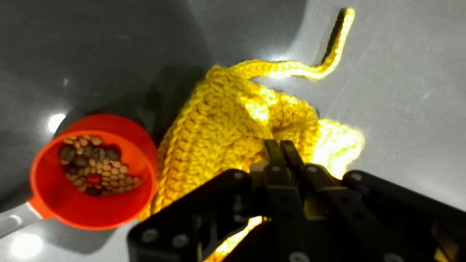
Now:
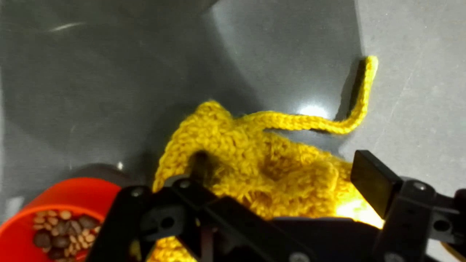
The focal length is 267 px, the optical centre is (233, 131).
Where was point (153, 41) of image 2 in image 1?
out of view
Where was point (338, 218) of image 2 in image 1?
moved
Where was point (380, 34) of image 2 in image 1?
out of view
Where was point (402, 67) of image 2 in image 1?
[373, 21]
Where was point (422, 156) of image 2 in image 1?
[377, 102]
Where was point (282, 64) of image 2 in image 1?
[272, 9]
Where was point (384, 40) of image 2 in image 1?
out of view
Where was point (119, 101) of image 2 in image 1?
[119, 32]
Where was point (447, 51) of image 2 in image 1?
[412, 9]
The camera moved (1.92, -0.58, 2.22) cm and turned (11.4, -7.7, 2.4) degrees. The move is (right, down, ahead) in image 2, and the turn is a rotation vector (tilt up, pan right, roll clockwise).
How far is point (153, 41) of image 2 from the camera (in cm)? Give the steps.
In image 1: out of view, so can't triangulate
Depth by eye ≈ 16.4 cm
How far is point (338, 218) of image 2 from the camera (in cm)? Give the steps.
In image 1: it moved, so can't triangulate
Depth by eye ≈ 9.8 cm
